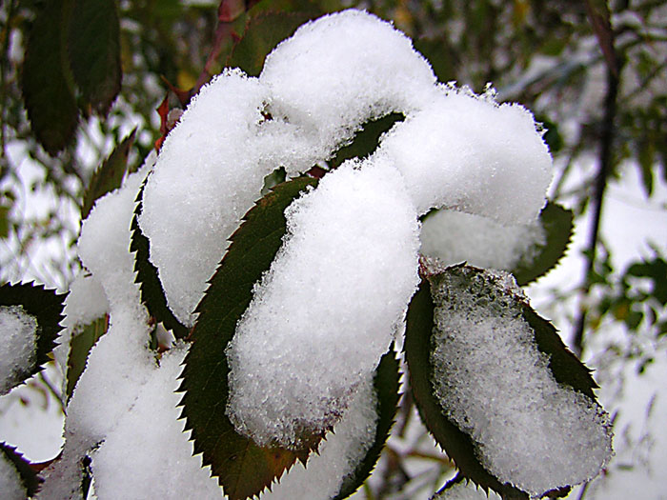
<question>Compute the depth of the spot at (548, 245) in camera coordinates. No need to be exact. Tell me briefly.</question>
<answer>I'd estimate 12 cm.</answer>
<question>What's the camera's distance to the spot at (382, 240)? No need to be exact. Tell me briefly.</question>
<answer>Estimated at 8 cm.</answer>
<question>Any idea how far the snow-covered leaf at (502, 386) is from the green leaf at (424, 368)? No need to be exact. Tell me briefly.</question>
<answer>Approximately 1 cm.</answer>
